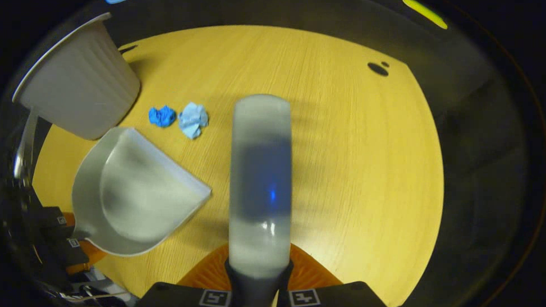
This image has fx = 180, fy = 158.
Q1. Pixel (345, 127) — depth?
1. 40.9 inches 2. 15.9 inches 3. 9.9 inches 4. 25.5 inches
A1. 3

Q2. depth of the broom at (260, 185)
1. 1.9 inches 2. 3.7 inches 3. 1.0 inches
A2. 2

Q3. How far is pixel (269, 108) from where the picture was taken?
1. 9.0 inches 2. 6.2 inches 3. 4.3 inches
A3. 3

Q4. I'd like the distance from the camera to pixel (224, 132).
1. 19.5 inches 2. 9.3 inches 3. 85.7 inches 4. 40.9 inches
A4. 2

Q5. If you stretched a string from the broom at (260, 185) straight to pixel (345, 127), how long would it be?
1. 8.1 inches 2. 17.0 inches 3. 3.8 inches 4. 1.8 inches
A5. 1

Q6. What distance is pixel (184, 94) from the camera at?
1. 21.9 inches 2. 10.4 inches
A6. 2

Q7. From this vantage point, how far off is pixel (253, 115)?
1. 2.9 inches 2. 9.0 inches 3. 4.2 inches 4. 6.2 inches
A7. 3

